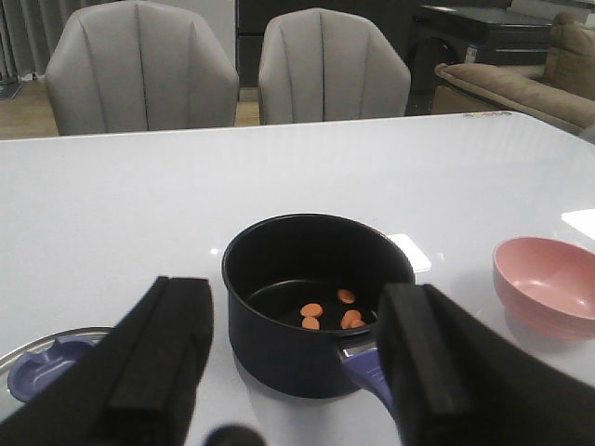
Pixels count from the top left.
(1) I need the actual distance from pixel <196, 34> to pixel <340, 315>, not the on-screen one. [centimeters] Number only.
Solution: 101.5
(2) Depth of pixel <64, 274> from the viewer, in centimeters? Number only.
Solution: 50.4
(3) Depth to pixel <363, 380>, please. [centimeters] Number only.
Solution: 30.4
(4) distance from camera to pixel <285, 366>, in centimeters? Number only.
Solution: 36.8
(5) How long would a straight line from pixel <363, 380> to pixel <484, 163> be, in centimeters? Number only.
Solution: 64.6
